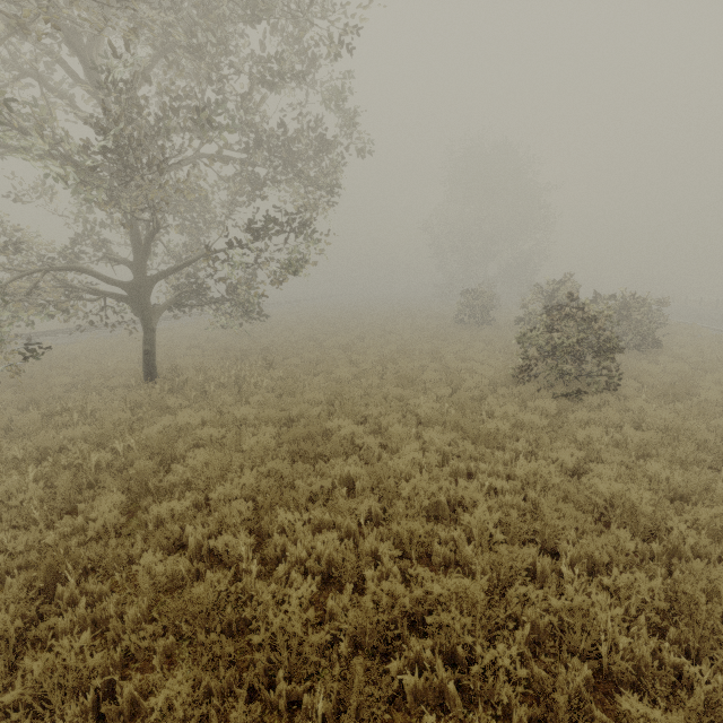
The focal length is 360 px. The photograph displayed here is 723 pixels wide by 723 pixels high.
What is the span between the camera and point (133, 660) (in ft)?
12.3

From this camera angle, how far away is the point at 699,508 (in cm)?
511

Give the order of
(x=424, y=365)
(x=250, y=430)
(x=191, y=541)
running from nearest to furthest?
(x=191, y=541) < (x=250, y=430) < (x=424, y=365)

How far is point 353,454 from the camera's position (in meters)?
7.87

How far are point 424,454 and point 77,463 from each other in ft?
22.8

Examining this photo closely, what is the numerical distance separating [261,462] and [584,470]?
6.38m

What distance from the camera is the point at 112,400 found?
36.6 feet

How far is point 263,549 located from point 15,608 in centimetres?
271

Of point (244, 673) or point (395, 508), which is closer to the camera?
point (244, 673)

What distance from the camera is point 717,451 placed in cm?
726

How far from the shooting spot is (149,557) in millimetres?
4621

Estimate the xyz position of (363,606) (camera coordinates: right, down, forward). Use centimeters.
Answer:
(2, 254, 376)

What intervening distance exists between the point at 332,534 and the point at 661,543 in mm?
4452

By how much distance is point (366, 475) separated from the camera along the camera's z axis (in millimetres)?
6281

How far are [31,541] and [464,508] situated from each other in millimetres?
6365

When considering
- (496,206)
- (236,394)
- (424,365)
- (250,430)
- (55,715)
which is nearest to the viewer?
(55,715)

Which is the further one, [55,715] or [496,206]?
[496,206]

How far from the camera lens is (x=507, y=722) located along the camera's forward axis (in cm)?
317

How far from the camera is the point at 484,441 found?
789cm

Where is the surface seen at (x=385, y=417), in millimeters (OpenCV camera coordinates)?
(588, 1354, 8750)

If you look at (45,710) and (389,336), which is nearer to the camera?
(45,710)
